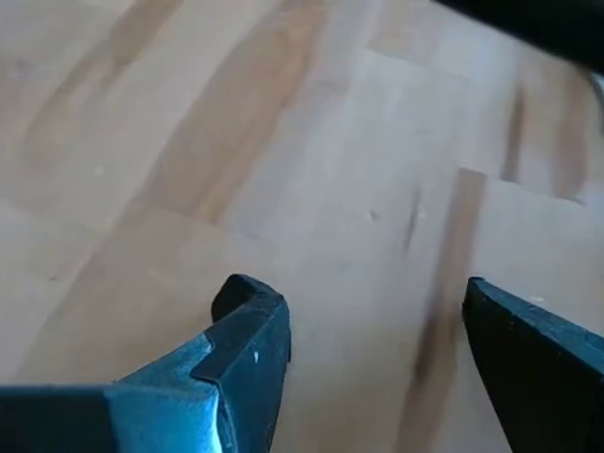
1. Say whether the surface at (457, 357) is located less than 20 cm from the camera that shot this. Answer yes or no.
yes
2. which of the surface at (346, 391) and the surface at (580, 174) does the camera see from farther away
the surface at (580, 174)
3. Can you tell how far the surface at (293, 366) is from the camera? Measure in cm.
It's about 10.1 cm away.
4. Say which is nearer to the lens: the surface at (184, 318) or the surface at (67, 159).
The surface at (184, 318) is closer to the camera.
